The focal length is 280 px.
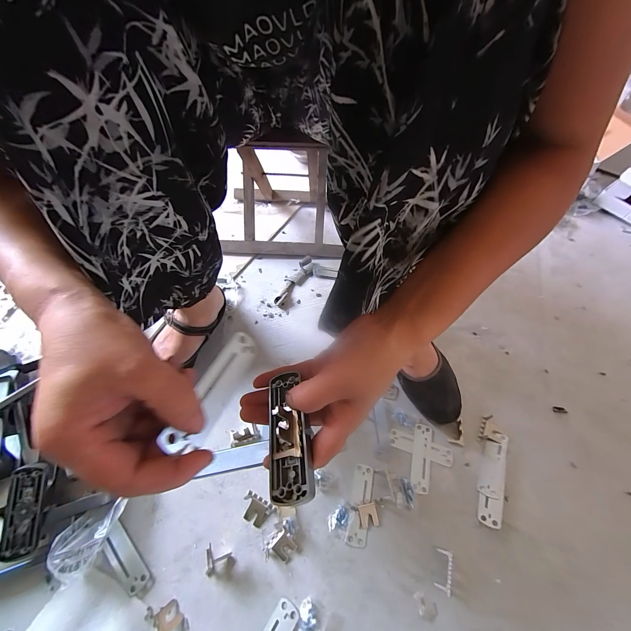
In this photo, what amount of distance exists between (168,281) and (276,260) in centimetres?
34.0

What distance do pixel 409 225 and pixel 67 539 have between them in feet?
1.682

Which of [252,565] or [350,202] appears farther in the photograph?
[252,565]

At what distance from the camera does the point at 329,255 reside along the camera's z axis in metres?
0.663

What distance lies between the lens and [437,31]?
0.130 metres

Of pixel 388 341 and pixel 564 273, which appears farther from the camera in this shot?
pixel 564 273

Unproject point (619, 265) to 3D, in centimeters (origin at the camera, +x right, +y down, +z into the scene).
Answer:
(73.1, -12.1, 66.7)

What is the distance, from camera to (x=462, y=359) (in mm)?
507

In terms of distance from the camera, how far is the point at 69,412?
0.141 m

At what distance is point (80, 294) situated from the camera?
17.4 cm

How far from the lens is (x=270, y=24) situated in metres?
0.196

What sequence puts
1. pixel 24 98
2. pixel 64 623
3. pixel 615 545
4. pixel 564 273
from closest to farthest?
1. pixel 24 98
2. pixel 64 623
3. pixel 615 545
4. pixel 564 273

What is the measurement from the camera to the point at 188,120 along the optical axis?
8.23 inches

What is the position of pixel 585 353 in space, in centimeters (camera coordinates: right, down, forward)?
(50.4, 7.1, 51.8)

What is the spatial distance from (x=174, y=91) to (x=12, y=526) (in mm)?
500

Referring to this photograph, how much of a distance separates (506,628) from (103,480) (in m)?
0.463

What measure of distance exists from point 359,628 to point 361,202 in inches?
18.33

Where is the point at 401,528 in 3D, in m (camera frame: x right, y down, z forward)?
(0.114, 0.283, 0.368)

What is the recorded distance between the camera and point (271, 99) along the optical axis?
0.382m

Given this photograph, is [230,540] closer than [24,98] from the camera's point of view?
No

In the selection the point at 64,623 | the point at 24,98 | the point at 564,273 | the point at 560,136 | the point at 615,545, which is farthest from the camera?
the point at 564,273

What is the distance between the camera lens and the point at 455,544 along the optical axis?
0.358 m

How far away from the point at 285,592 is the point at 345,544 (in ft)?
0.286
